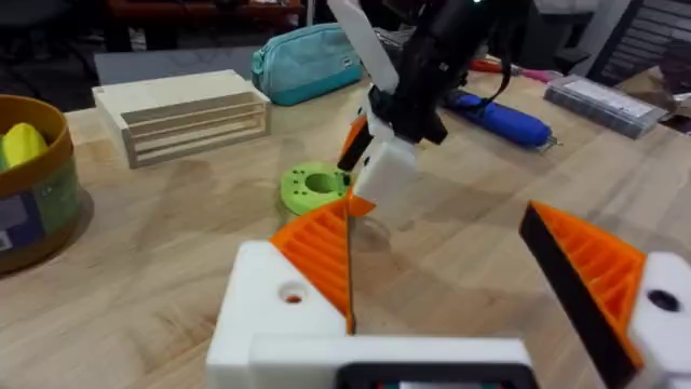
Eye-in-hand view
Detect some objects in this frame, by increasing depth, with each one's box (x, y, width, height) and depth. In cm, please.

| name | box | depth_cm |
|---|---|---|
| brown plastic tub | [0, 95, 80, 178] | 30.0 |
| yellow object | [2, 123, 46, 44] | 32.1 |
| green round plastic part | [281, 162, 69, 53] | 43.4 |
| wooden crate | [93, 70, 177, 99] | 46.0 |
| teal pencil case | [252, 23, 111, 83] | 62.6 |

